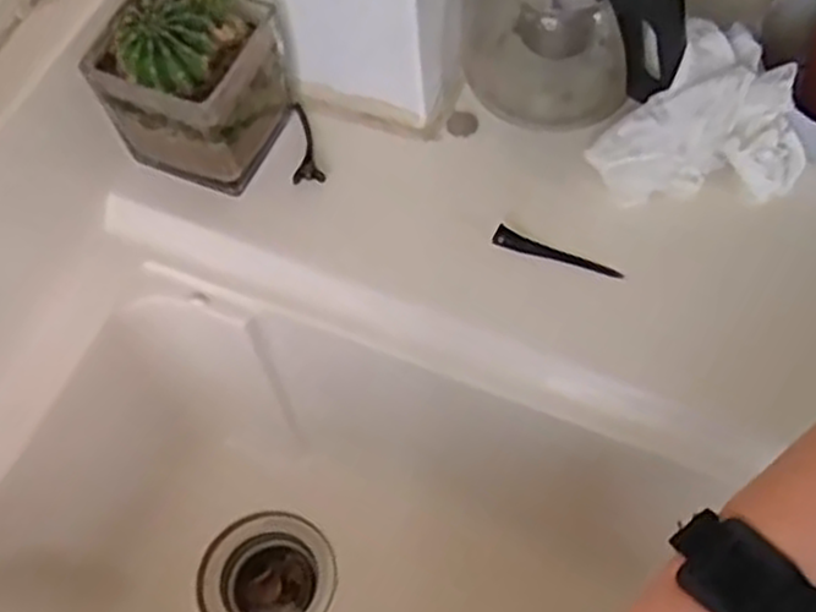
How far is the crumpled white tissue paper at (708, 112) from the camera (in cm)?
59.6
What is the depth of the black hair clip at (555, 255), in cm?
59.8
